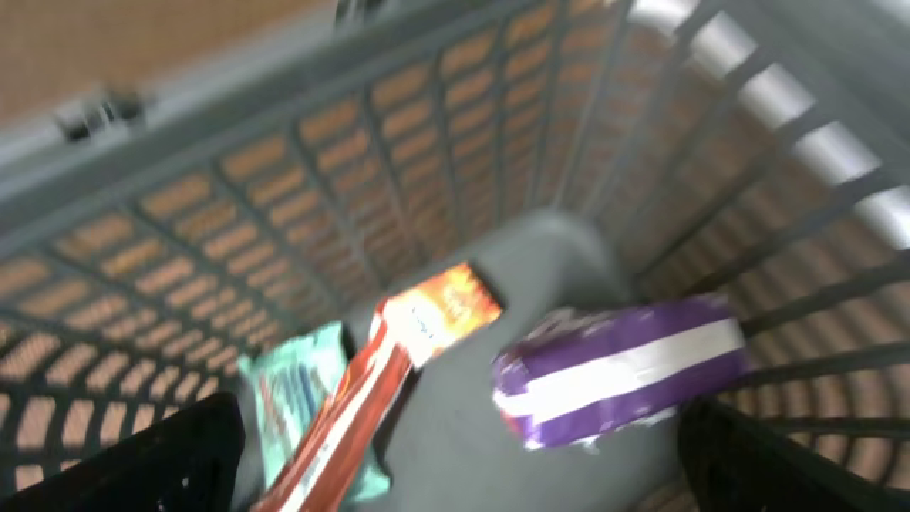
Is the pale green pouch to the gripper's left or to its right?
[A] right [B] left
[B] left
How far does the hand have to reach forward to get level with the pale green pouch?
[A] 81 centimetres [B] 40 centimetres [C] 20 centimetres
[C] 20 centimetres
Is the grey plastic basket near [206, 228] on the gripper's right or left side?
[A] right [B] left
[B] left
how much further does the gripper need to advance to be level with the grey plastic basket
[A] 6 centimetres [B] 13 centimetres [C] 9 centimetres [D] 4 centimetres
[B] 13 centimetres
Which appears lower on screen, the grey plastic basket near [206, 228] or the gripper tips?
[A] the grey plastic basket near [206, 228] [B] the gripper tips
[B] the gripper tips
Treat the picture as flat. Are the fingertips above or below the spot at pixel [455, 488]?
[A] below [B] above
[B] above
